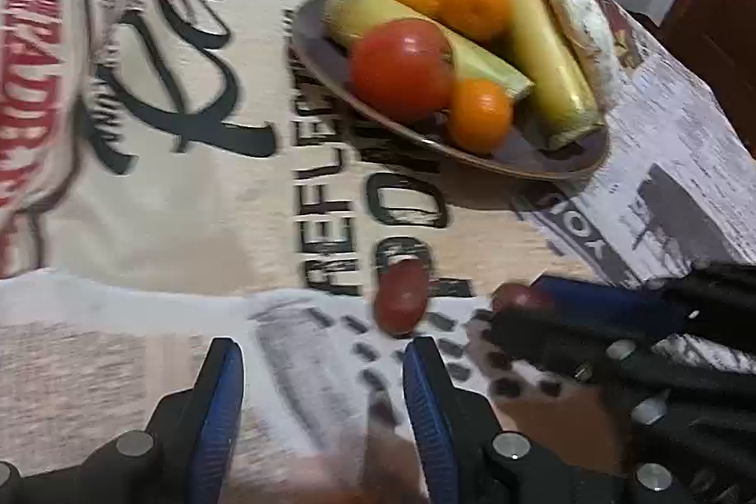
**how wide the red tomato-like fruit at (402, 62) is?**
4.4 centimetres

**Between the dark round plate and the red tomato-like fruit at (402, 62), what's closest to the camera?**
the red tomato-like fruit

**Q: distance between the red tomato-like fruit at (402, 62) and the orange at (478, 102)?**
3.8 centimetres

